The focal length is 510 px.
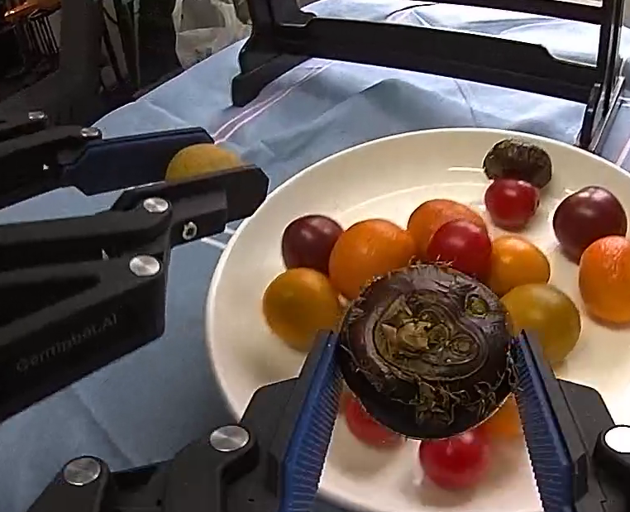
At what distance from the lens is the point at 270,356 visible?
0.834 feet

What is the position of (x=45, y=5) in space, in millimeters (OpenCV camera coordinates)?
(-1636, -1341, 2372)

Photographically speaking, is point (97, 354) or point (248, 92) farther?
point (248, 92)

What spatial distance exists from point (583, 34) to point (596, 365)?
0.42 m

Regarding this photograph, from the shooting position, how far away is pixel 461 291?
0.377 feet

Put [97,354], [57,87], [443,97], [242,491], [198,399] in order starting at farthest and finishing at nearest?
[57,87] → [443,97] → [198,399] → [97,354] → [242,491]

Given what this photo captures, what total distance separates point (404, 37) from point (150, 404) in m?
0.35

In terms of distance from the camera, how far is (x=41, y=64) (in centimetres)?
316.8

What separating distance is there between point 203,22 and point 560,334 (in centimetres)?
128.2

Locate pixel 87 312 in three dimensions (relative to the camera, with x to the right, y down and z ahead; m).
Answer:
(-0.046, 0.012, 0.095)

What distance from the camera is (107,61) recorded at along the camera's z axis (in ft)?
6.75

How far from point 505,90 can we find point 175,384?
368 millimetres

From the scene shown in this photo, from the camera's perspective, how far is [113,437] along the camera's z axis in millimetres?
250

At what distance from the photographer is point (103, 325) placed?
0.322 ft

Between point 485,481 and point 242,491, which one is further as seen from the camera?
point 485,481

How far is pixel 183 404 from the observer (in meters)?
0.26

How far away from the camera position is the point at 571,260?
0.845ft

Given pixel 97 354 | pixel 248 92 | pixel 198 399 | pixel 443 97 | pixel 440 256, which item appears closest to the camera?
pixel 97 354

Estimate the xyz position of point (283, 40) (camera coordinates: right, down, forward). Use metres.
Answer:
(-0.041, -0.224, 0.507)

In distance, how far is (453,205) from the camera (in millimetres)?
265

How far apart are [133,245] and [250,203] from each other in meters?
0.06

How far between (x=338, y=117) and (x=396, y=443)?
291 mm

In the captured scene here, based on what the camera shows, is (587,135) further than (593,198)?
Yes
